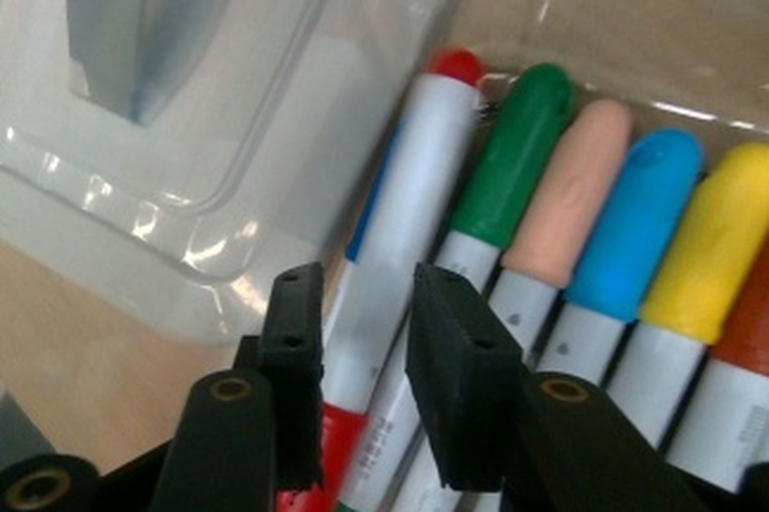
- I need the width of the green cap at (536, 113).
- 1.5 centimeters
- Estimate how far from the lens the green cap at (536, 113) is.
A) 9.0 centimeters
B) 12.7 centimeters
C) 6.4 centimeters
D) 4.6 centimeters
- B
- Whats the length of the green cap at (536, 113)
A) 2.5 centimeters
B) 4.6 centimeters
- B
